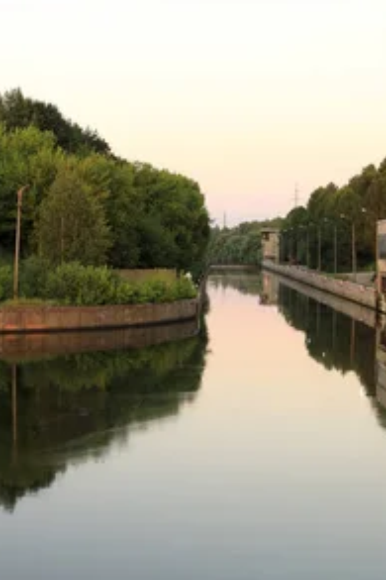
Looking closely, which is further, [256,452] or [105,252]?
[105,252]

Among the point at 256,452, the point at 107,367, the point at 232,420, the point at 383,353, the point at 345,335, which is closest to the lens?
the point at 256,452

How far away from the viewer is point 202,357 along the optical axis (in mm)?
57556

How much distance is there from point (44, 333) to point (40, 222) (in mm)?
12472

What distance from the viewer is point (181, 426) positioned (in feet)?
115

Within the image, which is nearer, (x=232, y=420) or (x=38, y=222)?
(x=232, y=420)

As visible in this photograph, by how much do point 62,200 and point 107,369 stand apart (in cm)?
2474

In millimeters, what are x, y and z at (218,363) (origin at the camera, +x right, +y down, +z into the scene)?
(1263, 3641, 55267)

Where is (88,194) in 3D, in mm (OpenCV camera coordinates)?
(-6987, -6327, 72626)

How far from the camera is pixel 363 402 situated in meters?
42.7

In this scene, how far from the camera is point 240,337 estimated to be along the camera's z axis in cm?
7285

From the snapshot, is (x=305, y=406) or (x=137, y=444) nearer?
(x=137, y=444)

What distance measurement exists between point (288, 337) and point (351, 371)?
67.8ft

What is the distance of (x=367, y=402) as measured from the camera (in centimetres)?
4270

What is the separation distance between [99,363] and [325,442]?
63.1 ft

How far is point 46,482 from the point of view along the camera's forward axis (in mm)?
26300

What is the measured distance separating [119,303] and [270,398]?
83.0 ft

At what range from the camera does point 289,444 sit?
1288 inches

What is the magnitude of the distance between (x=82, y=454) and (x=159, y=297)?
4273 centimetres

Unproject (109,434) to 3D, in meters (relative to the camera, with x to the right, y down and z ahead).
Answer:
(-2.48, 4.29, 32.81)

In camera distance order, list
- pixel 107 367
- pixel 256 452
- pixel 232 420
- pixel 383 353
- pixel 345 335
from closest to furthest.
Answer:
pixel 256 452, pixel 232 420, pixel 107 367, pixel 383 353, pixel 345 335

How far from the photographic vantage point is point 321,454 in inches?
1231

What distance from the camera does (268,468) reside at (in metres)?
28.8
